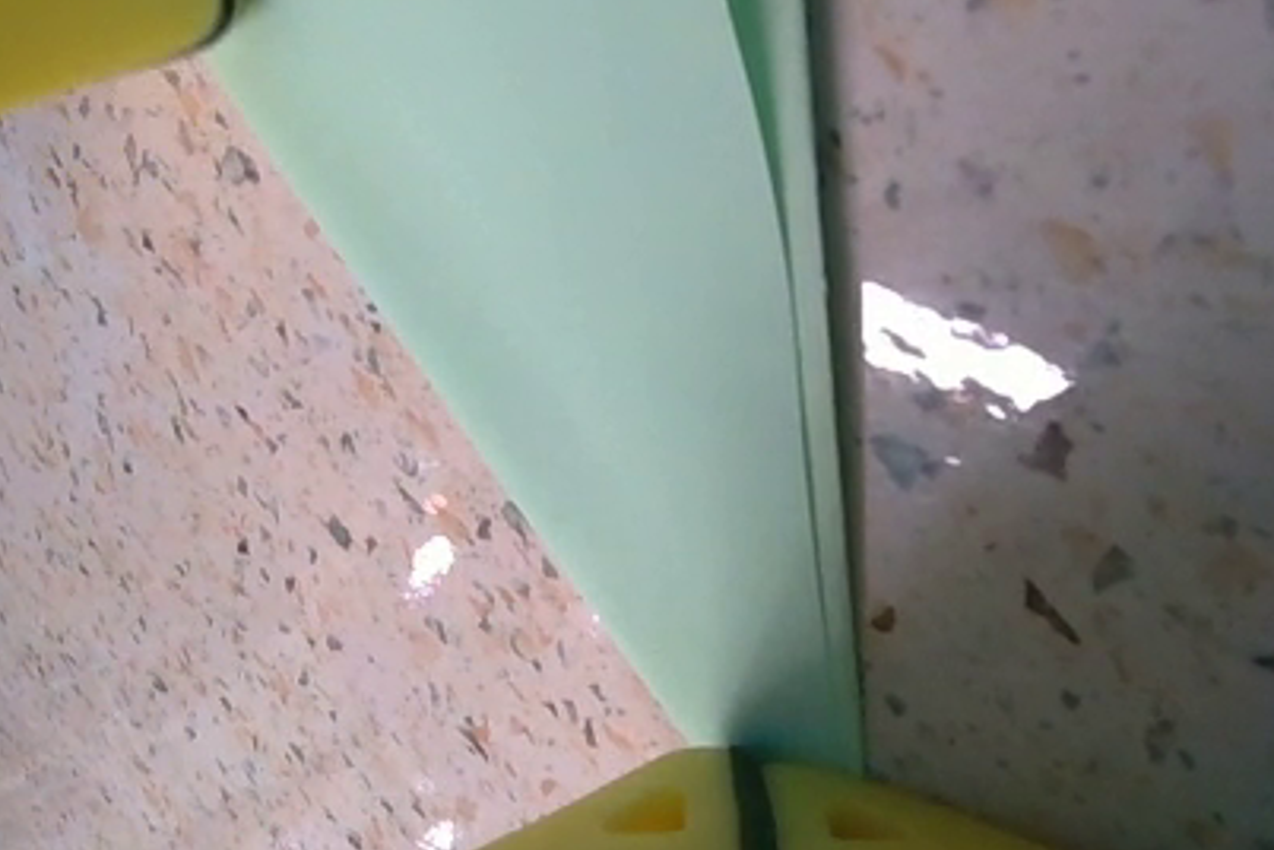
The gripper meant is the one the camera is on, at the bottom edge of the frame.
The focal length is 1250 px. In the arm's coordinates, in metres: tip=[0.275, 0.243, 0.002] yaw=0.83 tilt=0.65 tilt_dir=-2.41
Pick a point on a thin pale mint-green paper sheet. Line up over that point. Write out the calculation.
Thin pale mint-green paper sheet: pixel (514, 55)
Spot straight below the gripper: (778, 818)
Offset right in the picture ≈ -0.020 m
Offset up in the picture ≈ 0.055 m
Picture right, in the arm's axes = (cos(yaw), sin(yaw)) = (cos(0.83), sin(0.83)) = (0.675, 0.738)
Picture up, in the arm's axes = (-sin(yaw), cos(yaw)) = (-0.738, 0.675)
Move = offset right * picture right + offset up * picture up = -0.020 * (0.675, 0.738) + 0.055 * (-0.738, 0.675) = (-0.054, 0.022) m
Goal = tip + move = (0.275, 0.243) + (-0.054, 0.022) = (0.221, 0.265) m
Length of the move = sqrt((-0.054)^2 + 0.022^2) = 0.058 m
Lined up before the move (within 0.02 m)? 0.058 >= 0.02, so no
